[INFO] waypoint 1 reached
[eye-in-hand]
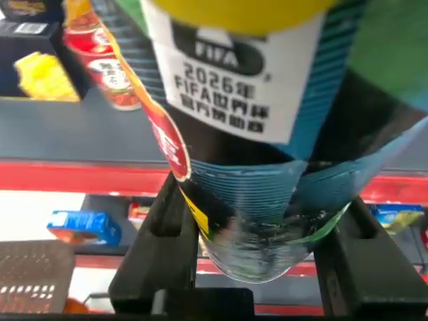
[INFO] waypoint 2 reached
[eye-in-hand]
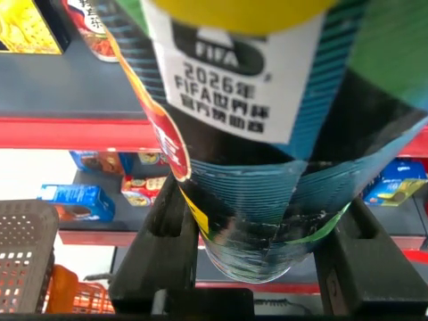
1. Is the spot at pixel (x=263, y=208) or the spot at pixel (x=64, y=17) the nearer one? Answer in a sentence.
Comparing the spot at pixel (x=263, y=208) and the spot at pixel (x=64, y=17), the smaller distance from the camera belongs to the spot at pixel (x=263, y=208).
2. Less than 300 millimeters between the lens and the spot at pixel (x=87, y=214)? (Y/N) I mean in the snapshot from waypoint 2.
N
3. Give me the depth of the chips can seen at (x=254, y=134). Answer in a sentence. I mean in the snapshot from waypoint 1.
The range from the camera to the chips can seen at (x=254, y=134) is 46 millimeters.
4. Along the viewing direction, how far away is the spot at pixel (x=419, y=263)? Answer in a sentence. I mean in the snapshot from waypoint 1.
Measured from the camera, the spot at pixel (x=419, y=263) is 661 millimeters away.
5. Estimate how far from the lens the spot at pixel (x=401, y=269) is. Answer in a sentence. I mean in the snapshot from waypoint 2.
Relative to the camera, the spot at pixel (x=401, y=269) sits at a depth of 69 millimeters.
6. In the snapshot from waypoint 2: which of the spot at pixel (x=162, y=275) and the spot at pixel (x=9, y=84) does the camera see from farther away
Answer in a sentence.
In terms of distance to the camera, between the spot at pixel (x=162, y=275) and the spot at pixel (x=9, y=84) the larger belongs to the spot at pixel (x=9, y=84).
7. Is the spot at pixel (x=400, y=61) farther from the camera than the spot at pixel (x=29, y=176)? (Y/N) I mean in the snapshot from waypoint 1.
N
